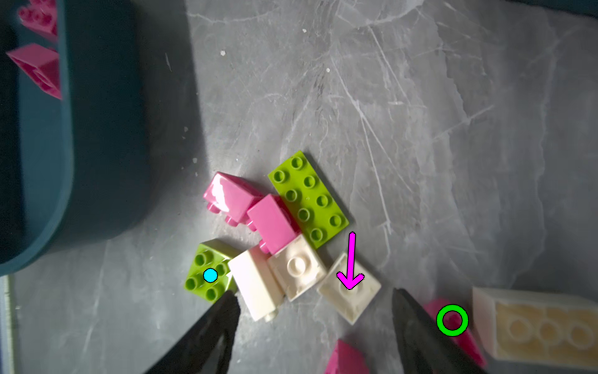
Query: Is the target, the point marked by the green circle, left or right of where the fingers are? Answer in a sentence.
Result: In the photo, the point marked by the green circle is found to the right of the gripper.
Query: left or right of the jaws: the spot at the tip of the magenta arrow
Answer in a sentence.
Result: Horizontally, the spot at the tip of the magenta arrow is offset from the gripper to the right.
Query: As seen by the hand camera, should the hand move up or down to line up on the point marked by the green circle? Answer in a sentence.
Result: In this camera frame, the fingers aim at the point marked by the green circle once they move down.
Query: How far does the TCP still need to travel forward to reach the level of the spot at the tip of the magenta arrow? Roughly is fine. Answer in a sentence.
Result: To be level with the spot at the tip of the magenta arrow, the gripper must still advance 4 cm.
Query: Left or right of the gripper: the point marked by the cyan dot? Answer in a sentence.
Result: With respect to the fingers, the point marked by the cyan dot is located on the left.
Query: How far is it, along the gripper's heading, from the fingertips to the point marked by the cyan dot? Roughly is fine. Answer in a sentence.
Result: In the pointing direction, the distance still to close between the jaws and the point marked by the cyan dot is 4 cm.
